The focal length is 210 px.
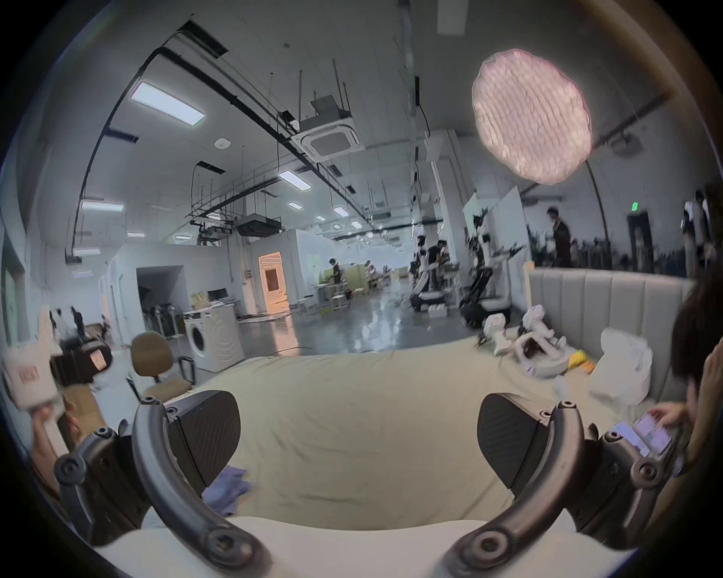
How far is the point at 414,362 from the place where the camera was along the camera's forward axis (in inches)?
39.43

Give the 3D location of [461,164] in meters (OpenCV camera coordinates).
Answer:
(3.006, -3.768, 5.303)

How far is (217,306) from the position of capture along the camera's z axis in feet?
7.852

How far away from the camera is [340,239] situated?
774.6 centimetres

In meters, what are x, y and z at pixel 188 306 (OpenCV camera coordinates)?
(-5.680, 0.576, 5.516)

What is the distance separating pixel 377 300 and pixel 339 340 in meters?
3.330

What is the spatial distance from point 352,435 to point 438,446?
0.842ft

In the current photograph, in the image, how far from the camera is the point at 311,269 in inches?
291.29

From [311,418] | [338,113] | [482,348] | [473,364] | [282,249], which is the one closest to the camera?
[311,418]

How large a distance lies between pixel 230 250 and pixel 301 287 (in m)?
3.194

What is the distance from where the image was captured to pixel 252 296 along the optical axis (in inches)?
287.37

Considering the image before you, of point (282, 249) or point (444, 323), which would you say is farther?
point (282, 249)

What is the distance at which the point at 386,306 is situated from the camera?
5.391 metres

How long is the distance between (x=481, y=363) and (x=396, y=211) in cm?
779.8

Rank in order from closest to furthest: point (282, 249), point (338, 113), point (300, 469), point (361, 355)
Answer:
point (300, 469), point (361, 355), point (338, 113), point (282, 249)

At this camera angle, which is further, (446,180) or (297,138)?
(446,180)

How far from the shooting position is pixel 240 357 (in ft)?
8.716

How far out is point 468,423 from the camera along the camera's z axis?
0.493 m

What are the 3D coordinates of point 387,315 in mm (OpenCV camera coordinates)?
(539, 549, 4499)

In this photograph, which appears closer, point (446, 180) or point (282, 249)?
point (446, 180)

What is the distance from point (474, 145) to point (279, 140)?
614.4 cm

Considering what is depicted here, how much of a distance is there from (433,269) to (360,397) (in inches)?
147.01

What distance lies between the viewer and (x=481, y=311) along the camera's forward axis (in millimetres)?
2423
